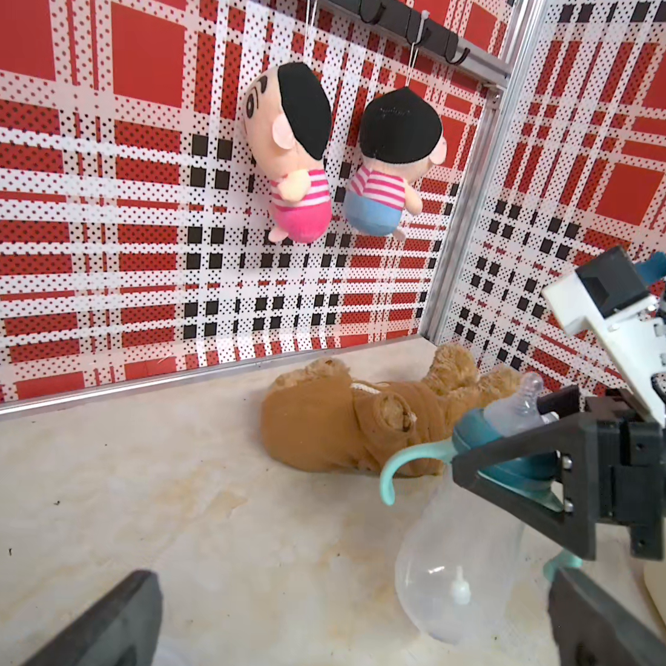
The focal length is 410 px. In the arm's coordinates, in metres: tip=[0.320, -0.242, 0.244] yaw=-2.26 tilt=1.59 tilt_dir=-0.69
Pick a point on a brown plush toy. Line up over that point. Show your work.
Brown plush toy: at (335, 422)
Spot straight below the gripper: below the picture
Gap right in the picture ≈ 0.016 m
Gap up in the picture ≈ 0.289 m
Picture right, in the arm's axes = (cos(yaw), sin(yaw)) = (cos(-2.26), sin(-2.26)) = (-0.636, -0.772)
Picture up, in the arm's axes = (-sin(yaw), cos(yaw)) = (0.772, -0.636)
Move = gap right · picture right + gap up · picture up = 0.016 · (-0.636, -0.772) + 0.289 · (0.772, -0.636) = (0.213, -0.196) m
Target = tip + move = (0.320, -0.242) + (0.213, -0.196) = (0.533, -0.438) m
Distance to move = √(0.213² + (-0.196)²) = 0.289 m
Already lined up (within 0.02 m)? 0.289 ≥ 0.02, so no
